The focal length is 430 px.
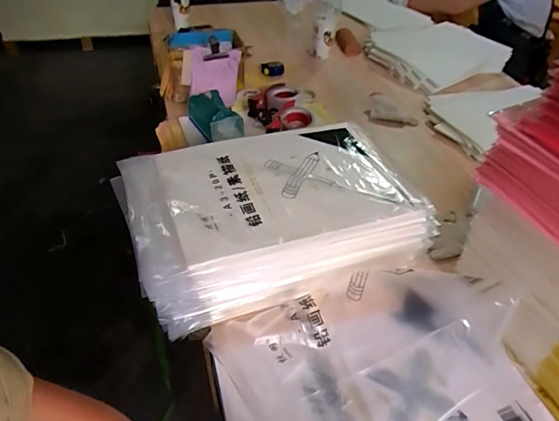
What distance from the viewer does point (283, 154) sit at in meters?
0.812

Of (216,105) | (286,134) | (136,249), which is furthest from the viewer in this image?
(216,105)

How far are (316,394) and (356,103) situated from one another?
0.892 metres

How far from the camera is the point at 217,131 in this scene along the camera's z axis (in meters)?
1.039

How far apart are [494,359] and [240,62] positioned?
93.7 cm

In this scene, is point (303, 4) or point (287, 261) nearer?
point (287, 261)

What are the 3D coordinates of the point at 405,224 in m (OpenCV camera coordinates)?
(0.214, 0.024, 0.733)

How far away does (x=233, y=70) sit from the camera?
1204mm

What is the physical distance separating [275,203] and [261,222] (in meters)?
0.051

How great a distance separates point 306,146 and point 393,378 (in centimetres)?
44.3

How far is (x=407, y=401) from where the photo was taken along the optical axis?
65.9cm

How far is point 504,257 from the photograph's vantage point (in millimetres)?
702

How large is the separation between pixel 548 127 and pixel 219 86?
2.842 feet

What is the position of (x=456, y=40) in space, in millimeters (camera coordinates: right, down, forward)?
(644, -619, 1595)

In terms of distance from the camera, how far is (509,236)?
68.9 cm

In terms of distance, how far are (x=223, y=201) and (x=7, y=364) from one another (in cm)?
41.9

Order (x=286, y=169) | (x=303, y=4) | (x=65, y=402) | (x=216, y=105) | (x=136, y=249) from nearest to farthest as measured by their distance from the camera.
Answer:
(x=65, y=402) → (x=136, y=249) → (x=286, y=169) → (x=216, y=105) → (x=303, y=4)

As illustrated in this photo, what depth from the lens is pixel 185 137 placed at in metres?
1.125

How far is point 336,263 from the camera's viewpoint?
72.9 cm

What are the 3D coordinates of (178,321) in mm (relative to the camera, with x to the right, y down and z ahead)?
(-161, 176, 670)

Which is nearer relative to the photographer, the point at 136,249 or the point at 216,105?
the point at 136,249

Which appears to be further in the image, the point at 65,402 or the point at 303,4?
the point at 303,4

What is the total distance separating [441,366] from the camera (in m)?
0.708
